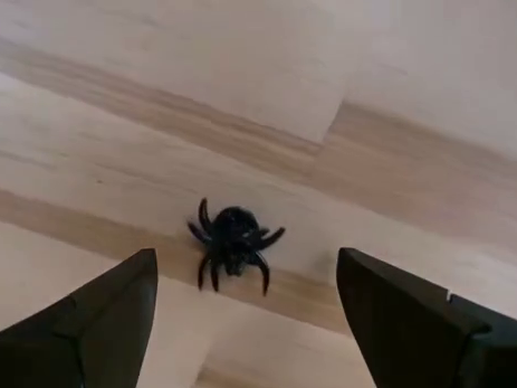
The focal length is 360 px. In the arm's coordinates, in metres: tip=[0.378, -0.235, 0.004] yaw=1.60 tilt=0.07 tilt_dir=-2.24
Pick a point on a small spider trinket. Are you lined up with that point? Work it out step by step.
Small spider trinket: pixel (232, 245)
Spot straight below the gripper: (252, 254)
Offset right in the picture: about -0.006 m
Offset up in the picture: about 0.002 m
Picture right, in the arm's axes = (cos(yaw), sin(yaw)) = (cos(1.60), sin(1.60)) = (-0.029, 1.000)
Picture up, in the arm's axes = (-sin(yaw), cos(yaw)) = (-1.000, -0.029)
Move = offset right * picture right + offset up * picture up = -0.006 * (-0.029, 1.000) + 0.002 * (-1.000, -0.029) = (-0.002, -0.006) m
Goal = tip + move = (0.378, -0.235) + (-0.002, -0.006) = (0.376, -0.241) m
Length of the move = sqrt((-0.002)^2 + (-0.006)^2) = 0.006 m
Lined up (within 0.02 m)? 0.006 < 0.02, so yes
